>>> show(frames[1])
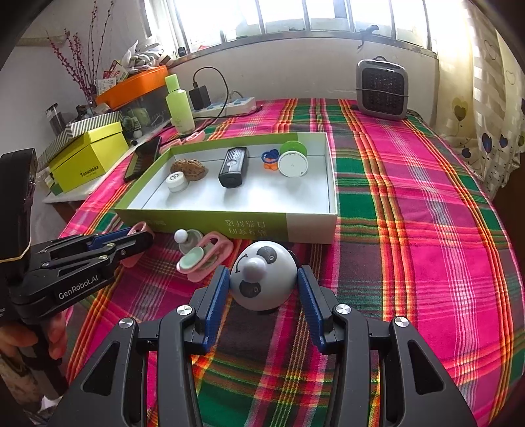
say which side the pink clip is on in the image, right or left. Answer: left
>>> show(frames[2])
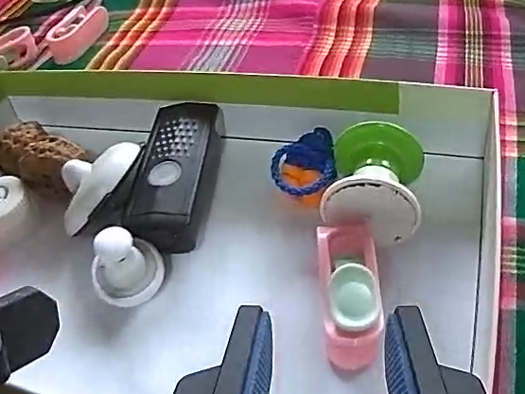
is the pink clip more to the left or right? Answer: right
